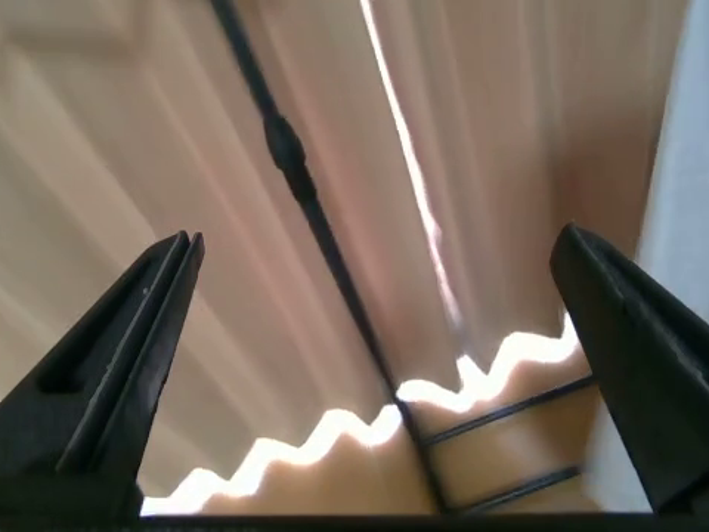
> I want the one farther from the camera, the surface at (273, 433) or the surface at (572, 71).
The surface at (273, 433).
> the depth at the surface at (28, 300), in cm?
76.1cm.
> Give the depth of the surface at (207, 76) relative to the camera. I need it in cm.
59.0cm.
